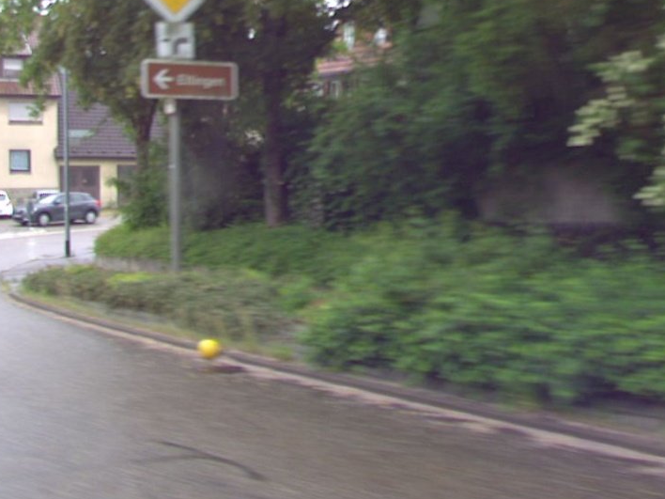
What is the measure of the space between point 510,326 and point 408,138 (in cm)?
510

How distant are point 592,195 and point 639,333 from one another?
4.71m

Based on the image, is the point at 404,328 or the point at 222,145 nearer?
the point at 404,328

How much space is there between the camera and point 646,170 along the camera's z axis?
9.83 metres

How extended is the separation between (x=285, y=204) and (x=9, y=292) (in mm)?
6411

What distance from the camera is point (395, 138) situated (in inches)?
453

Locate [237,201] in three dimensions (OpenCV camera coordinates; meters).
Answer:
(-1.96, -0.96, 19.20)

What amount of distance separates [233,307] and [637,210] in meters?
4.44

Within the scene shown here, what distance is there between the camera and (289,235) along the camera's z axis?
15272 millimetres

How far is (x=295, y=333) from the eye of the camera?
8617 millimetres

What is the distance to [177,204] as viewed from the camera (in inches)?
727

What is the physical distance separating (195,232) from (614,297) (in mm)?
13074

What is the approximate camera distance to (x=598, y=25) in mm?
9412

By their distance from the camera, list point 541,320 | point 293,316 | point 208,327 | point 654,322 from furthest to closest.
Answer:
point 208,327 > point 293,316 > point 541,320 > point 654,322

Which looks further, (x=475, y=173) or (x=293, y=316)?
(x=475, y=173)

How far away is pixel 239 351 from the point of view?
9.34m

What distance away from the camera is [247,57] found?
16.9 metres

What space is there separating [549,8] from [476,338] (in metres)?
3.84

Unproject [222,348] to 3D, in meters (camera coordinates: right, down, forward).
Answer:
(-1.12, 0.97, 9.59)

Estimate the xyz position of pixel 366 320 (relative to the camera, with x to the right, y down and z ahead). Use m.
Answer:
(0.29, 0.58, 7.93)

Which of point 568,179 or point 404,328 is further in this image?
point 568,179

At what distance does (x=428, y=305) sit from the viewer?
7.68 meters

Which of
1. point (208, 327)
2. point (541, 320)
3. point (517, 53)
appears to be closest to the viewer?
point (541, 320)
